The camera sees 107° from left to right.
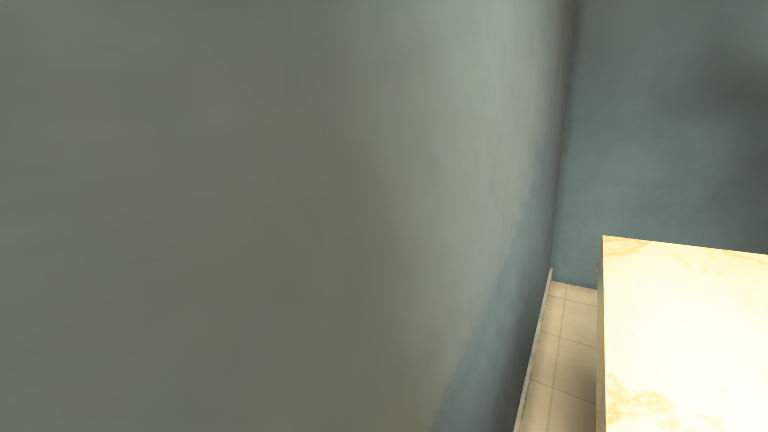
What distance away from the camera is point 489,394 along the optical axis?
55.4 cm

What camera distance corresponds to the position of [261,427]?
0.400 feet

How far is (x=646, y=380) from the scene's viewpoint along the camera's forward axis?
12.99 inches

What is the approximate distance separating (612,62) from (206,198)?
169.3 cm

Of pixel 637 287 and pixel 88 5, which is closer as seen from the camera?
pixel 88 5

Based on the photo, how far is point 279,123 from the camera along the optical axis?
0.370ft

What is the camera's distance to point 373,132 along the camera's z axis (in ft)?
0.534

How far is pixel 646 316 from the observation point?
40.7 cm

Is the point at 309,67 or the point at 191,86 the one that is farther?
the point at 309,67

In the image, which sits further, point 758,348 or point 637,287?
point 637,287

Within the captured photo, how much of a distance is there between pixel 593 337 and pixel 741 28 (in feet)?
4.441

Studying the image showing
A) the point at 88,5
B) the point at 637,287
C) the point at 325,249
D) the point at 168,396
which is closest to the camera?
the point at 88,5

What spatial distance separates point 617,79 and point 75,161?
172.3cm

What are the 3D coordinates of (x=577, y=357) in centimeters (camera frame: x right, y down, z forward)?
(90.2, 66.0, 132.8)

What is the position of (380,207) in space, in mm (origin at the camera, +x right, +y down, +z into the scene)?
(-2, -5, 177)

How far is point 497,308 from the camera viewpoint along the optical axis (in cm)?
52.4

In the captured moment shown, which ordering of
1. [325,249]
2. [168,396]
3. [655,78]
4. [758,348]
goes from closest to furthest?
[168,396] → [325,249] → [758,348] → [655,78]

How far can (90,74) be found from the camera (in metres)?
0.069

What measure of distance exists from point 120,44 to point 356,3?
0.105 meters

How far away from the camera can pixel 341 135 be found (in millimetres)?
142

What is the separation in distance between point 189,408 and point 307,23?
15.1cm

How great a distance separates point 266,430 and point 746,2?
5.859 ft

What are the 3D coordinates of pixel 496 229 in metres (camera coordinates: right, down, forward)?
(0.176, 0.021, 0.446)
